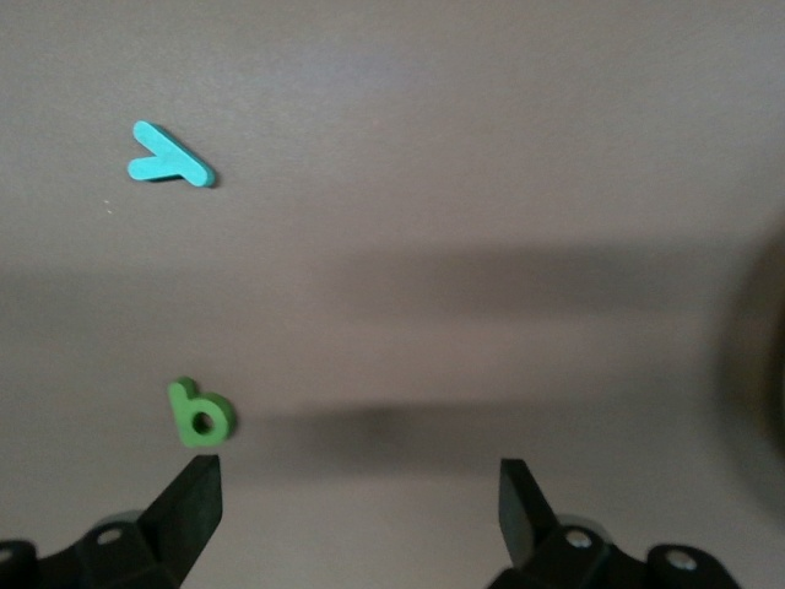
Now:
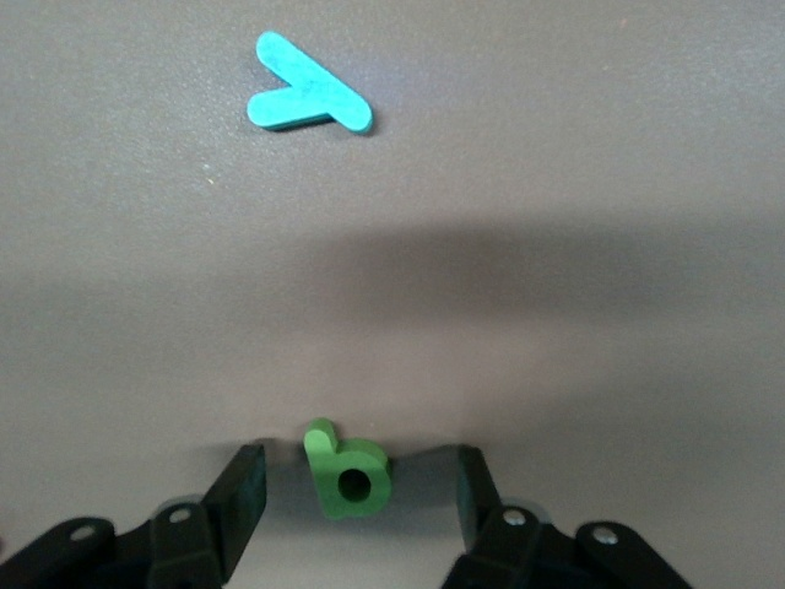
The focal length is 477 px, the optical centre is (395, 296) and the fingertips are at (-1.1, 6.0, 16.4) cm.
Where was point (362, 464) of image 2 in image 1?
[208, 409]
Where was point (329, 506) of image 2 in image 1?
[185, 437]
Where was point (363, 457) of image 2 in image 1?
[209, 404]
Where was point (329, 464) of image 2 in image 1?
[184, 408]
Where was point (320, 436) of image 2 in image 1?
[179, 387]
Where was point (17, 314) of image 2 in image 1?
out of view
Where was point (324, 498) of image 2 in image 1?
[182, 432]
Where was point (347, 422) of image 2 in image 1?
[204, 381]
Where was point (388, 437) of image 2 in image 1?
[235, 392]
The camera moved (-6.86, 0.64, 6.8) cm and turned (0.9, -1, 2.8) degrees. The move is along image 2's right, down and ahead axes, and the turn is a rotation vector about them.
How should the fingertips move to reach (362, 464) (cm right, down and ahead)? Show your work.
In image 1: (208, 409)
Lens distortion: small
With the camera's turn undone = (208, 409) rotated by (-0.9, 1, -2.8) degrees = (223, 425)
Shift in x = 223 - 362 = -139 px
Pixels from centre = 223 - 395 = -172 px
Depth = (focal length * move right - pixels from centre * move ahead) / shift = (477 * (-6.86) - (-172) * 6.8) / (-139) = (-3272.22 - (-1169.6)) / (-139) = -2102.62 / (-139) = 15.1 cm
Right of the camera = (x - centre x) * depth / focal length = (362 - 395) * 15.1 / 477 = -1.0 cm
Down from the camera = (y - centre y) * depth / focal length = (464 - 296) * 15.1 / 477 = 5.3 cm
From the fingertips = (right, down, depth) - fingertips = (-1.0, 5.3, 15.1) - (-1.1, 6.0, 16.4) = (0.1, -0.7, -1.3) cm
Is that point where the fingertips would close? yes
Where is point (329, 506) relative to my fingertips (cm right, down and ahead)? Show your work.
In image 1: (185, 437)
Lens distortion: small
With the camera's turn undone = (185, 437) rotated by (-0.9, 1, -2.8) degrees = (201, 454)
Shift in x = 201 - 329 = -128 px
Pixels from centre = 201 - 395 = -194 px
Depth = (focal length * move right - pixels from centre * move ahead) / shift = (477 * (-6.86) - (-194) * 6.8) / (-128) = (-3272.22 - (-1319.2)) / (-128) = -1953.02 / (-128) = 15.3 cm
Right of the camera = (x - centre x) * depth / focal length = (329 - 395) * 15.3 / 477 = -2.1 cm
Down from the camera = (y - centre y) * depth / focal length = (506 - 296) * 15.3 / 477 = 6.7 cm
From the fingertips = (right, down, depth) - fingertips = (-2.1, 6.7, 15.3) - (-1.1, 6.0, 16.4) = (-1.0, 0.7, -1.1) cm
Is that point where the fingertips would close? yes
